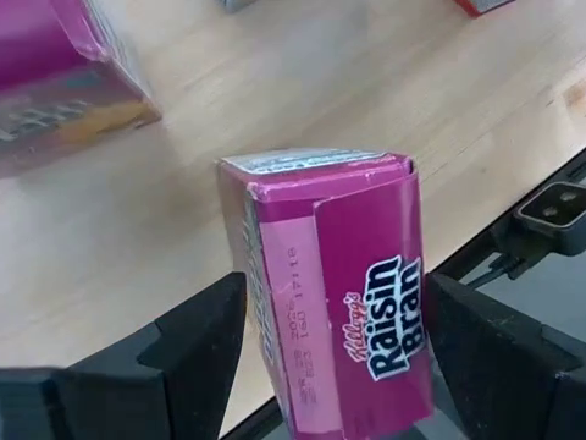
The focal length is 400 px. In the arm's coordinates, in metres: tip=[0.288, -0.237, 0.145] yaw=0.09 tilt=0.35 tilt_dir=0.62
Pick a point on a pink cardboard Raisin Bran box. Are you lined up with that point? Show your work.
Pink cardboard Raisin Bran box: pixel (28, 86)
Where the gripper would land: (340, 292)
Gap right in the picture ≈ -0.068 m
Gap up in the picture ≈ 0.050 m
Picture right, in the arm's axes = (cos(yaw), sin(yaw)) = (cos(0.09), sin(0.09)) = (0.996, 0.090)
Picture up, in the arm's axes = (-sin(yaw), cos(yaw)) = (-0.090, 0.996)
Move = gap right * picture right + gap up * picture up = -0.068 * (0.996, 0.090) + 0.050 * (-0.090, 0.996) = (-0.072, 0.044) m
Target = tip + move = (0.288, -0.237) + (-0.072, 0.044) = (0.216, -0.193) m
Distance to move = sqrt((-0.072)^2 + 0.044^2) = 0.084 m
Lined up (within 0.02 m)? 0.084 >= 0.02, so no
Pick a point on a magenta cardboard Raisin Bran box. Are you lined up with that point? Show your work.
Magenta cardboard Raisin Bran box: pixel (321, 209)
Where the gripper would land: (340, 292)
Gap right in the picture ≈ -0.012 m
Gap up in the picture ≈ 0.025 m
Picture right, in the arm's axes = (cos(yaw), sin(yaw)) = (cos(0.09), sin(0.09)) = (0.996, 0.090)
Picture up, in the arm's axes = (-sin(yaw), cos(yaw)) = (-0.090, 0.996)
Move = gap right * picture right + gap up * picture up = -0.012 * (0.996, 0.090) + 0.025 * (-0.090, 0.996) = (-0.014, 0.024) m
Target = tip + move = (0.288, -0.237) + (-0.014, 0.024) = (0.274, -0.213) m
Distance to move = sqrt((-0.014)^2 + 0.024^2) = 0.028 m
Lined up (within 0.02 m)? 0.028 >= 0.02, so no
